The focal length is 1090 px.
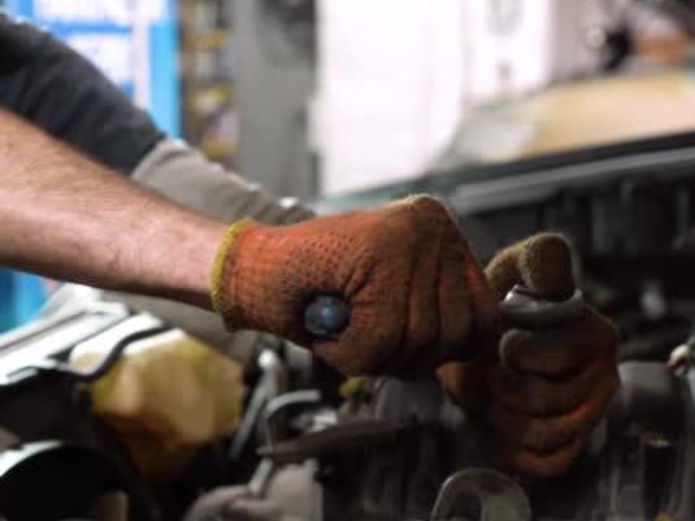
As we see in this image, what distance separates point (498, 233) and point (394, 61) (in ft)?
10.8

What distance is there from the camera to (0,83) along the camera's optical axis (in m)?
1.47

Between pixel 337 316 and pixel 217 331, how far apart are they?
2.03 ft

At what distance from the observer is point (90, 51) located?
314 cm

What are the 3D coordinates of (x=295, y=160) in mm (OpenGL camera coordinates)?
(-280, 538, -5832)

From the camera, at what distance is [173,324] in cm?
133

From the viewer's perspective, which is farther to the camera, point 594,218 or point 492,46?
point 492,46

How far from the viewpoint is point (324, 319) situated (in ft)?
2.34

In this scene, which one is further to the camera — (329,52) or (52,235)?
(329,52)

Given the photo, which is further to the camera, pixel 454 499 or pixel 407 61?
pixel 407 61

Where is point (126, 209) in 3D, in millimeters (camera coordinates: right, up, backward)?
(-161, 37, -787)

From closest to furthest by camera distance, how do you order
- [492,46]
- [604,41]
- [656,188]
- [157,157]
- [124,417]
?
[124,417] → [157,157] → [656,188] → [604,41] → [492,46]

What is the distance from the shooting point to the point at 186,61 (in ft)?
16.8

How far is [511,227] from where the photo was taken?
1848 mm

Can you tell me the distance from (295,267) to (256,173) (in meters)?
5.03

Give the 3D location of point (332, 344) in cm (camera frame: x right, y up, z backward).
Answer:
(-1, -6, -73)

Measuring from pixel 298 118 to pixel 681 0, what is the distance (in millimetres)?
2551

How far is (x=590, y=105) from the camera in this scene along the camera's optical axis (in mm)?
2251

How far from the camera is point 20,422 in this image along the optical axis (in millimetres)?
1097

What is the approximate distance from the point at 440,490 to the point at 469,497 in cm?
3

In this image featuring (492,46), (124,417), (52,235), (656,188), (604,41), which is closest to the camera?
(52,235)

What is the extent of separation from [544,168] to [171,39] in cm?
200

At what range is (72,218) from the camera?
30.6 inches
